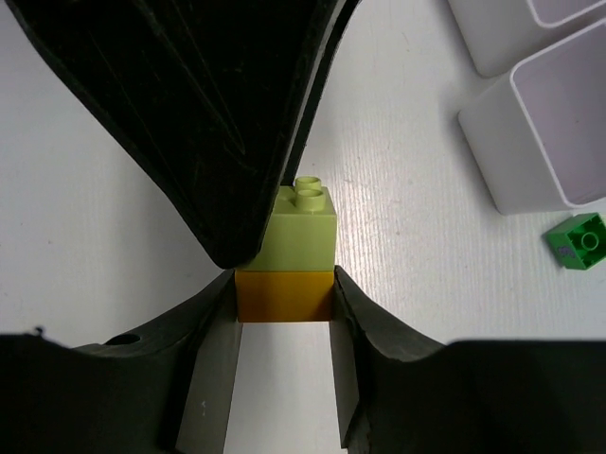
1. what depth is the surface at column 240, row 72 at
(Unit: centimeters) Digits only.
8
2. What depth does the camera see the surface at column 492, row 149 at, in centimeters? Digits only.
26
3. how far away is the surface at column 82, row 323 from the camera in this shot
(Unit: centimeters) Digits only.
26
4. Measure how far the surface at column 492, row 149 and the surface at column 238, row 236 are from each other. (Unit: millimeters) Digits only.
227
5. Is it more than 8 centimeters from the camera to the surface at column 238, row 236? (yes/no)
yes
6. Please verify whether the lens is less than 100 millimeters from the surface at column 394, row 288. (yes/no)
no
